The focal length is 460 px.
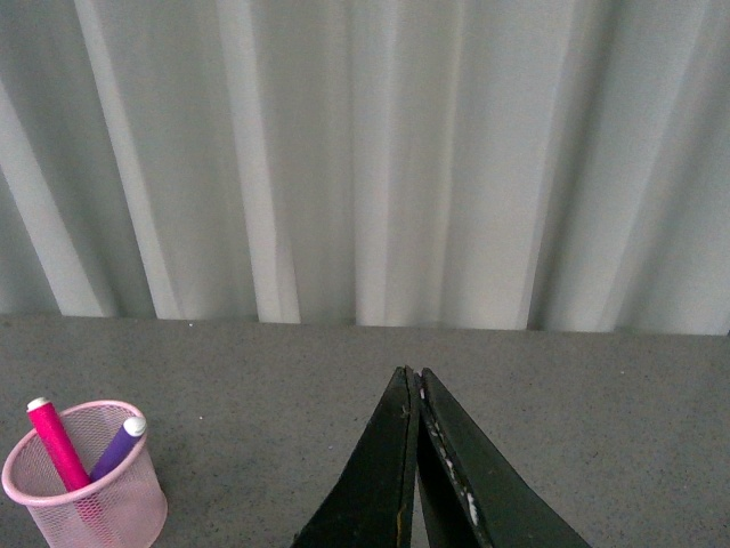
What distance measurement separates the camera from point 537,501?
0.206 feet

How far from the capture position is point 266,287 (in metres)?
0.619

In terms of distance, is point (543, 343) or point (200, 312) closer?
point (543, 343)

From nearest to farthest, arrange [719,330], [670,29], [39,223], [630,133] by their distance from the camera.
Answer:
[670,29], [630,133], [39,223], [719,330]

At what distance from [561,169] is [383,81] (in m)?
0.230

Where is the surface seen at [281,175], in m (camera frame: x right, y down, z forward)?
(-0.100, -0.124, 0.539)

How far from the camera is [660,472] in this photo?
1.396 feet

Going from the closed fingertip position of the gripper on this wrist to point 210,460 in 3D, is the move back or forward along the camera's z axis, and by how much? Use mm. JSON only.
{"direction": "forward", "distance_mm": 336}

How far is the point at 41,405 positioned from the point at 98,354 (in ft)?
0.891

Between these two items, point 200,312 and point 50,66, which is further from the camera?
point 200,312

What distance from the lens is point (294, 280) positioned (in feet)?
2.031

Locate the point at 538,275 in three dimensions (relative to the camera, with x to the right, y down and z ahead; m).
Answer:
(0.237, -0.006, 0.619)

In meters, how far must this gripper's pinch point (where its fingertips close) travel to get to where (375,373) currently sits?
0.459

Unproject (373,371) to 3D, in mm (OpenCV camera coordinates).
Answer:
(10, 112, 555)

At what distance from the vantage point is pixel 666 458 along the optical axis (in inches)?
17.25

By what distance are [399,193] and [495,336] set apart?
237 mm

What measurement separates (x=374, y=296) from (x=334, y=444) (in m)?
0.226

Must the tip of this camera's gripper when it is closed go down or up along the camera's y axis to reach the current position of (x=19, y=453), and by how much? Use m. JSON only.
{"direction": "down", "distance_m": 0.096}

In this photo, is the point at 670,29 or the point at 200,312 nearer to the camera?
the point at 670,29

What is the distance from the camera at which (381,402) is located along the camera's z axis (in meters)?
0.085

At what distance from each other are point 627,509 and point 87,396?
1.844ft

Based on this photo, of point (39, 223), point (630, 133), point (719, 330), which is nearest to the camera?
point (630, 133)

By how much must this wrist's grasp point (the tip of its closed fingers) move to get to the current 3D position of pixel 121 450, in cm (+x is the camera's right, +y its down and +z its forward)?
(-18.0, 9.8, 21.7)

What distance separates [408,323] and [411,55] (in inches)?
13.97

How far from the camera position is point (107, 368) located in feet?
1.820

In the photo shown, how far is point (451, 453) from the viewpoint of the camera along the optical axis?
7.1 centimetres

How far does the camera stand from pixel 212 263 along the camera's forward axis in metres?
0.639
